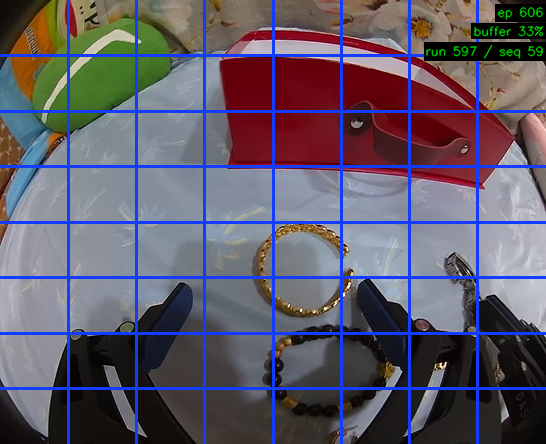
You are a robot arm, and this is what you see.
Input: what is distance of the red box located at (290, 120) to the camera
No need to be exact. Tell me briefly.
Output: 14 cm, roughly.
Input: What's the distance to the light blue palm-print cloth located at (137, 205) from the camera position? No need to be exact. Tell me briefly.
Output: The light blue palm-print cloth located at (137, 205) sits about 15 cm away.
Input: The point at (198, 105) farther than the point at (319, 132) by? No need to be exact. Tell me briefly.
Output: About 10 cm further away.
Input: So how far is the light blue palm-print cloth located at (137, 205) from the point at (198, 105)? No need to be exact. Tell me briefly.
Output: It's about 17 cm.
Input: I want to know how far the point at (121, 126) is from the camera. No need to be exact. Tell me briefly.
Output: That's 23 cm.
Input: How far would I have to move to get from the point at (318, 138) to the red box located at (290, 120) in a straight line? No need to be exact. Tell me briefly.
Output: Estimated: 3 cm.
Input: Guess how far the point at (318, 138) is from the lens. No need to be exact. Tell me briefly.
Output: 15 cm.
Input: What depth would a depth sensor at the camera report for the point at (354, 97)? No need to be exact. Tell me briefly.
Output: About 12 cm from the camera.
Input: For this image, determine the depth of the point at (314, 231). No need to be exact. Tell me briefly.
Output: The camera is 14 cm from the point at (314, 231).
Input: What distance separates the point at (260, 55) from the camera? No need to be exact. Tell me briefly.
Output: Roughly 27 cm from the viewpoint.
